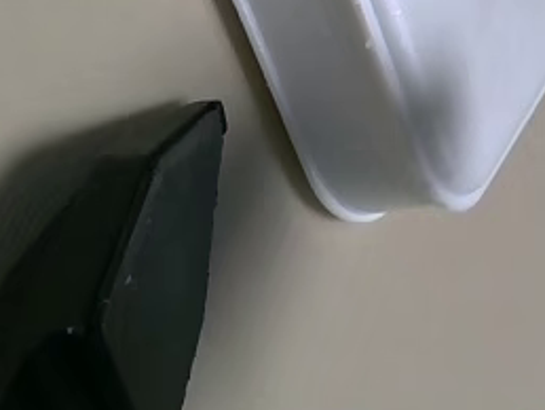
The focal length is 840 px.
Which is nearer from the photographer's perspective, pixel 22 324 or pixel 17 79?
pixel 22 324

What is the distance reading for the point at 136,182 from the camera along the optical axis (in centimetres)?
10.3

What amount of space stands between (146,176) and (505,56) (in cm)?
10.0

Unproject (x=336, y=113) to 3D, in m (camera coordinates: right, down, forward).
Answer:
(0.012, -0.017, 0.150)

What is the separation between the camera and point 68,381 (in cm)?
8.7

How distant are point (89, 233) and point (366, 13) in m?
0.065

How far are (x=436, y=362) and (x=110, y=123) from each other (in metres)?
0.104

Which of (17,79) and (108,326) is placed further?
(17,79)

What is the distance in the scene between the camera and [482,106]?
0.529 feet

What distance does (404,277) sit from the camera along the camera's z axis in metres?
0.191

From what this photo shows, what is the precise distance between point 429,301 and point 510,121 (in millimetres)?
50

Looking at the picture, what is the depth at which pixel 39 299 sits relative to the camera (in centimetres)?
8.9

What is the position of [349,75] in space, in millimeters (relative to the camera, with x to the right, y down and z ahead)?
(14, -23, 145)

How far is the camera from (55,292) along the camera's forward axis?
0.089 m

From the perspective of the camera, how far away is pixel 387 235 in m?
0.187

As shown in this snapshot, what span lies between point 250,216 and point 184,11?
0.038 metres

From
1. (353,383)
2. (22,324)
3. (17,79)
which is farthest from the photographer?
(353,383)

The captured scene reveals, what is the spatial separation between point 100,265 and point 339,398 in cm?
8.8

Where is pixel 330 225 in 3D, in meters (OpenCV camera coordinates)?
(0.012, 0.004, 0.172)

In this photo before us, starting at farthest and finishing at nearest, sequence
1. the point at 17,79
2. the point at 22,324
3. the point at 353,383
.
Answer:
the point at 353,383 > the point at 17,79 > the point at 22,324

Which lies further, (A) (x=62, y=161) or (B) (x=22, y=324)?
(A) (x=62, y=161)

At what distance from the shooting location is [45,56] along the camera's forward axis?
0.122 meters

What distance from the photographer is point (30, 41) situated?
12.0 cm
